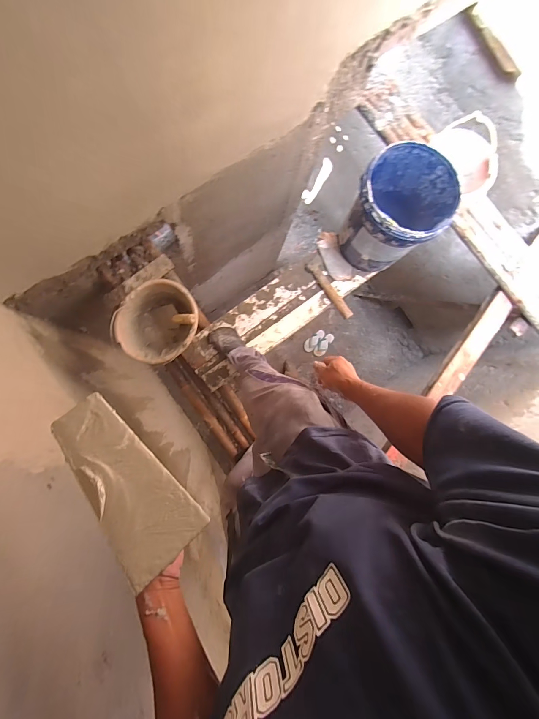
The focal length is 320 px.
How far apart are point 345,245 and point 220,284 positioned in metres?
1.09

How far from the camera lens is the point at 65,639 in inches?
19.93

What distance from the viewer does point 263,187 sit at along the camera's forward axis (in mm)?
1340

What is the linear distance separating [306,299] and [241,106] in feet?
2.05

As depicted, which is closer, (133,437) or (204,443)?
(133,437)

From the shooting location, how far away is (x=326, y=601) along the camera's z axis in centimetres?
22.5

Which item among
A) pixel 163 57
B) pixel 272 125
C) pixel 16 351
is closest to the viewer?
pixel 163 57

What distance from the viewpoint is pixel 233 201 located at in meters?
1.29

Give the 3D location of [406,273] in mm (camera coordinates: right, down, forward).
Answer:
(994, -620, 2340)

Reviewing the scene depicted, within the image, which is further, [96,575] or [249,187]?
[249,187]

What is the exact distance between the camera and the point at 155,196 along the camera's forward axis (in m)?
1.00

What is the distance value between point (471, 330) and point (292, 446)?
3.874 feet

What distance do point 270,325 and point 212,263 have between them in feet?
2.41

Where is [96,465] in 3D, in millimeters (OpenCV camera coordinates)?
(-244, 150, 456)

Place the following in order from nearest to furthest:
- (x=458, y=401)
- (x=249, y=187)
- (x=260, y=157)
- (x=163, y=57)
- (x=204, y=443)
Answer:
1. (x=458, y=401)
2. (x=163, y=57)
3. (x=260, y=157)
4. (x=249, y=187)
5. (x=204, y=443)

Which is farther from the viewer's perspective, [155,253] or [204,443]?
[204,443]

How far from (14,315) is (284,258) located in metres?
2.07

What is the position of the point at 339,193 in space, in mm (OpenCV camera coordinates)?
(510, -1213, 2354)

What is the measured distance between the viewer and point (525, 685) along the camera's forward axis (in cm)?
12.6

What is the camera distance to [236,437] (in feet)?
3.99

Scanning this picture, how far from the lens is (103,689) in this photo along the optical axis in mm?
509

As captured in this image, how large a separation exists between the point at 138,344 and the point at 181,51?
0.77 m

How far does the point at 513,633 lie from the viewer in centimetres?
13.9
